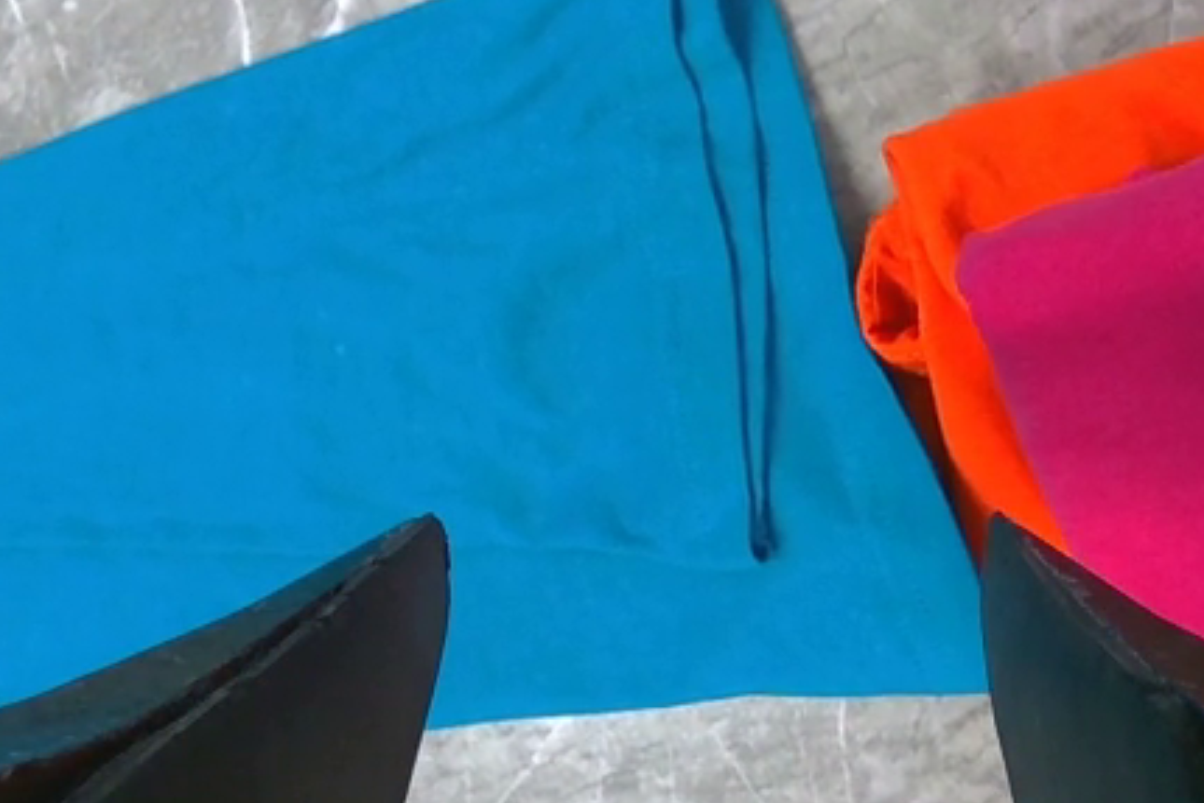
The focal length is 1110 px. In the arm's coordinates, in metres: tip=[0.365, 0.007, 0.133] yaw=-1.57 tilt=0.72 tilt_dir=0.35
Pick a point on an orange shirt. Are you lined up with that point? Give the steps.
Orange shirt: pixel (995, 163)
Where the gripper would land, going straight down: (874, 397)
Error right in the picture: about 0.028 m
Error up in the picture: about 0.052 m
Picture right, in the arm's axes = (cos(yaw), sin(yaw)) = (cos(-1.57), sin(-1.57)) = (0.001, -1.000)
Picture up, in the arm's axes = (-sin(yaw), cos(yaw)) = (1.000, 0.001)
Move = error right * picture right + error up * picture up = 0.028 * (0.001, -1.000) + 0.052 * (1.000, 0.001) = (0.052, -0.028) m
Goal = tip + move = (0.365, 0.007) + (0.052, -0.028) = (0.417, -0.021) m
Distance to move = sqrt(0.052^2 + (-0.028)^2) = 0.059 m
Lined up (within 0.02 m)? 0.059 >= 0.02, so no
